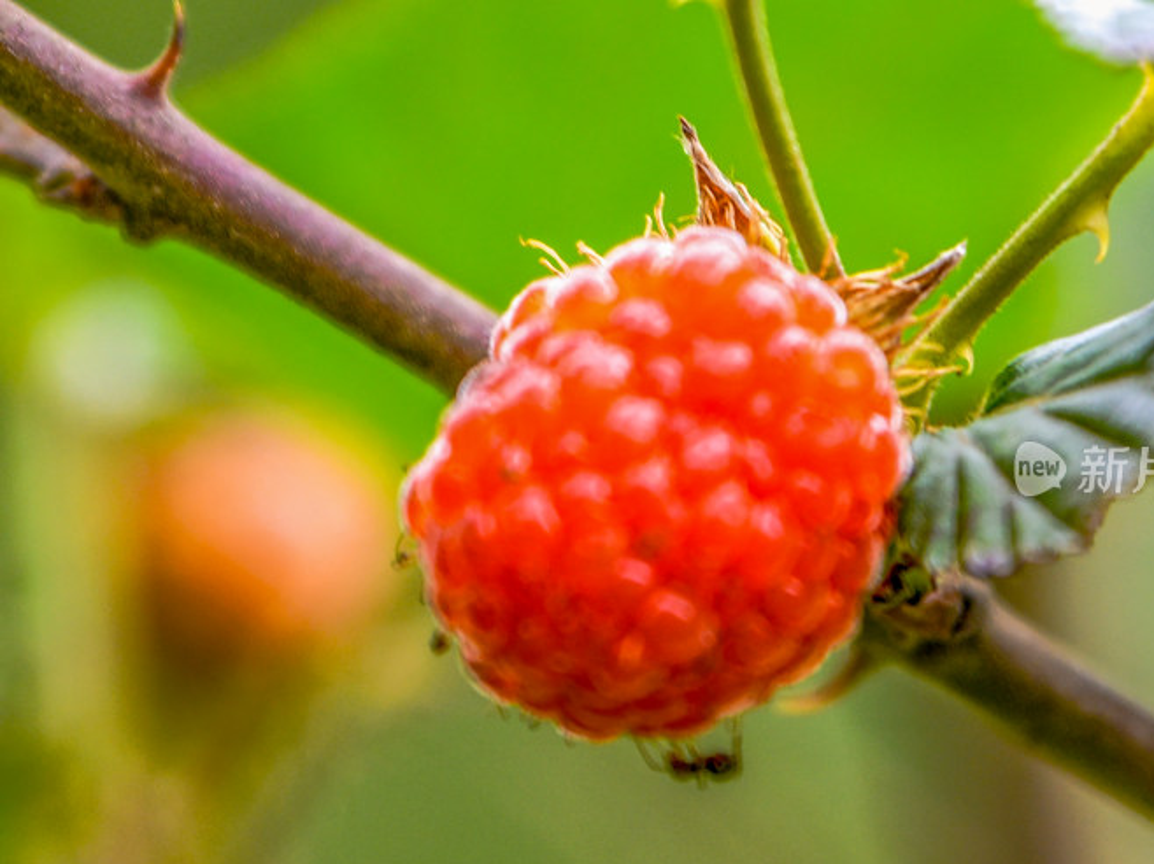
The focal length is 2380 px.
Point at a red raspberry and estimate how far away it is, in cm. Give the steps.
Pixel: (660, 488)
Edges: (505, 701), (814, 277)
Span in the image = √((814 - 505)² + (701 - 277)²) = 525 px
True span ≈ 1.5 cm
Distance from the camera = focal length × true span / span in the image = 2380 × 1.5 / 525 = 6.8 cm
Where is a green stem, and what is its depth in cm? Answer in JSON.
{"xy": [1049, 225], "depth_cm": 7.5}
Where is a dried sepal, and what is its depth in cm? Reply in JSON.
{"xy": [730, 200], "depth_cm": 7.5}
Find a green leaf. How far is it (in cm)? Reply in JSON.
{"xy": [1104, 409], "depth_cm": 7.4}
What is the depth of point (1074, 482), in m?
0.07
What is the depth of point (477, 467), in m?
0.07
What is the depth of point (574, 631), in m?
0.07
